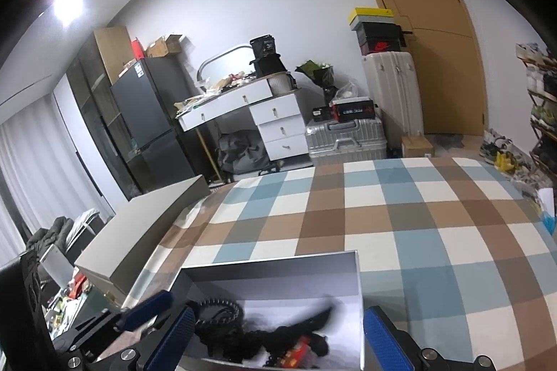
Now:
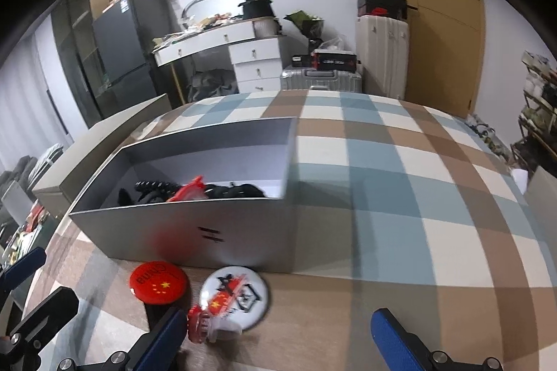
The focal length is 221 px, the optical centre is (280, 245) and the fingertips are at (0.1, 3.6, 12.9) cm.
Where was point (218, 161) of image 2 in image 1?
[284, 285]
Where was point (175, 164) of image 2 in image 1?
[239, 285]
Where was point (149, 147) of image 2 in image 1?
[211, 270]
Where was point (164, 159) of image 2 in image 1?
[227, 280]
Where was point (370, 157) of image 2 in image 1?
[418, 251]
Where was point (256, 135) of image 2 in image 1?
[320, 266]
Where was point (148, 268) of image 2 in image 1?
out of view
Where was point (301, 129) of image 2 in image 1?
[349, 226]
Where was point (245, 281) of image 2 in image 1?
out of view
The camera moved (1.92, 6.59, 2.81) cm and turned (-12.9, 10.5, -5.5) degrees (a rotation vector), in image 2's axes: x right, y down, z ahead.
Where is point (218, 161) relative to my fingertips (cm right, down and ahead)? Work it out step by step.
In image 1: (284, 285)
Lens distortion: too large to triangulate
Depth by eye ≈ 18.5 cm
Right of the camera ≈ -5.6 cm
Down from the camera ≈ -7.7 cm
Offset = (right, down, depth) - fingertips = (-5.6, -7.7, 18.5) - (0.1, 3.6, 12.9) = (-5.7, -11.3, 5.6) cm
Between the fingers? no
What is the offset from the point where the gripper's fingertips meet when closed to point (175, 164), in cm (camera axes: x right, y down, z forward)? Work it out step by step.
In image 1: (239, 285)
Lens distortion: too large to triangulate
Depth by eye ≈ 19.0 cm
Right of the camera ≈ -10.3 cm
Down from the camera ≈ -8.0 cm
Offset = (right, down, depth) - fingertips = (-10.3, -8.0, 19.0) - (0.1, 3.6, 12.9) = (-10.4, -11.6, 6.1) cm
Between the fingers? no
